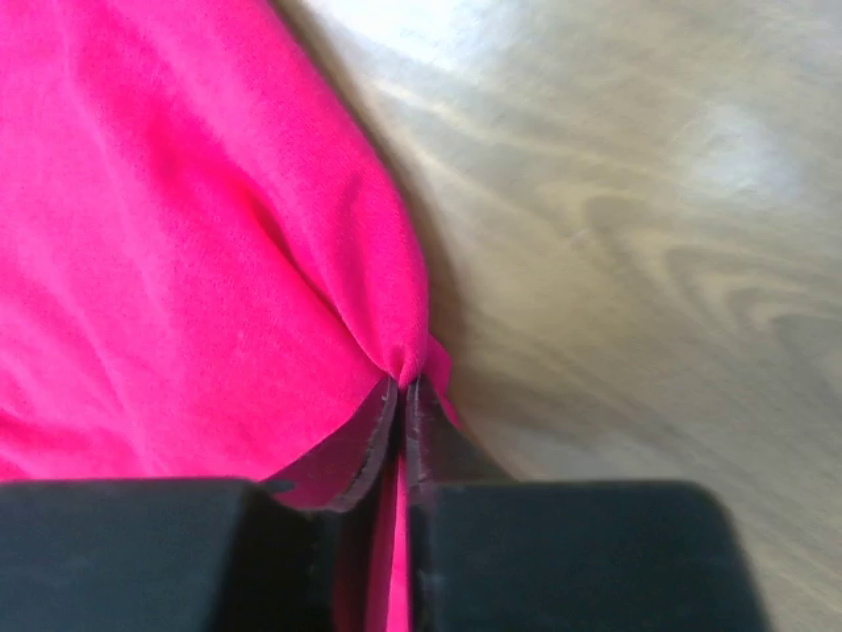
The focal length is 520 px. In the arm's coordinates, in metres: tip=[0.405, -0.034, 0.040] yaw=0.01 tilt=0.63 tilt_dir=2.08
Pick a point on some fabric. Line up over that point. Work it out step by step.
Fabric: at (196, 224)
Where the gripper would land: (417, 373)
Error right in the picture ~ -0.065 m
Error up in the picture ~ 0.045 m
Picture right, in the arm's axes = (cos(yaw), sin(yaw)) = (cos(0.01), sin(0.01)) = (1.000, 0.010)
Picture up, in the arm's axes = (-sin(yaw), cos(yaw)) = (-0.010, 1.000)
Move = error right * picture right + error up * picture up = -0.065 * (1.000, 0.010) + 0.045 * (-0.010, 1.000) = (-0.065, 0.044) m
Target = tip + move = (0.405, -0.034) + (-0.065, 0.044) = (0.340, 0.010) m
Length of the move = sqrt((-0.065)**2 + 0.044**2) = 0.078 m
Lined up to begin with (within 0.02 m)? 0.078 >= 0.02, so no
